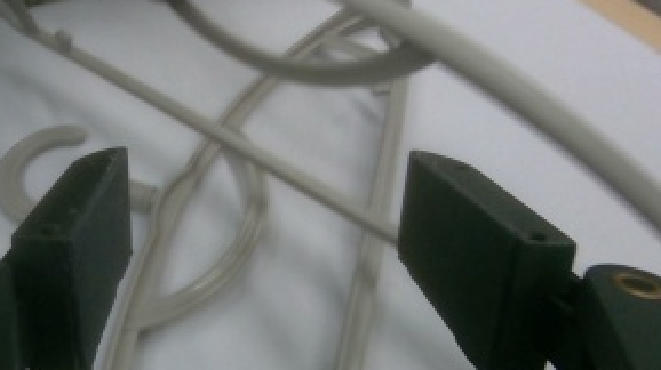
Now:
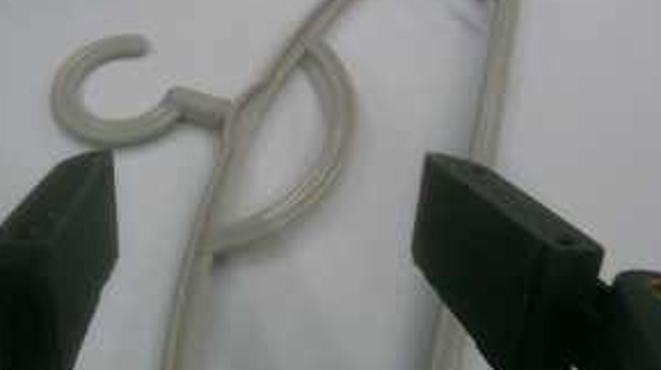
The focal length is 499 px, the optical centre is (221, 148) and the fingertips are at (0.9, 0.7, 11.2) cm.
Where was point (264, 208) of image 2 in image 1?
[187, 285]
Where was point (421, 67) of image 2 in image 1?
[326, 152]
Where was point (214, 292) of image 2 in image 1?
[137, 367]
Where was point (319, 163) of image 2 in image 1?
[234, 243]
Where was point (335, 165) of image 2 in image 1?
[246, 247]
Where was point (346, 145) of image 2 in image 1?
[257, 228]
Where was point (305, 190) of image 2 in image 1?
[222, 268]
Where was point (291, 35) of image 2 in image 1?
[215, 124]
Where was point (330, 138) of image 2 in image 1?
[244, 221]
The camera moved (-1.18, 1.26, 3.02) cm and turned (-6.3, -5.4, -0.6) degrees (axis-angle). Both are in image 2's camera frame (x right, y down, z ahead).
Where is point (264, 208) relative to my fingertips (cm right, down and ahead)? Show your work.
Same point in image 1: (187, 285)
Lens distortion: small
Without the rotation = (187, 285) rotated by (6.3, 5.4, 0.6) degrees = (233, 227)
Parallax in x = 233 - 264 = -31 px
Pixels from centre = 233 - 221 = 12 px
Depth = (focal length × move right - pixels from centre × move ahead) / parallax = (499 × (-1.18) - 12 × 3.02) / (-31) = (-588.82 - 36.24) / (-31) = -625.06 / (-31) = 20.2 cm
Right of the camera = (x - centre x) × depth / focal length = (264 - 221) × 20.2 / 499 = 1.7 cm
Down from the camera = (y - centre y) × depth / focal length = (208 - 148) × 20.2 / 499 = 2.4 cm
From the fingertips = (right, down, depth) - fingertips = (1.7, 2.4, 20.2) - (0.9, 0.7, 11.2) = (0.8, 1.7, 9.0) cm
Is that point where the fingertips would close? no
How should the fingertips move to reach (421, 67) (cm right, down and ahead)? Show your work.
Same point in image 1: (326, 152)
Lens distortion: small
Without the rotation = (326, 152) rotated by (6.3, 5.4, 0.6) degrees = (377, 98)
Parallax in x = 377 - 421 = -44 px
Pixels from centre = 377 - 221 = 156 px
Depth = (focal length × move right - pixels from centre × move ahead) / parallax = (499 × (-1.18) - 156 × 3.02) / (-44) = (-588.82 - 471.12) / (-44) = -1059.94 / (-44) = 24.1 cm
Right of the camera = (x - centre x) × depth / focal length = (421 - 221) × 24.1 / 499 = 9.7 cm
Down from the camera = (y - centre y) × depth / focal length = (67 - 148) × 24.1 / 499 = -3.9 cm
From the fingertips = (right, down, depth) - fingertips = (9.7, -3.9, 24.1) - (0.9, 0.7, 11.2) = (8.8, -4.6, 12.9) cm
Is that point where the fingertips would close? no
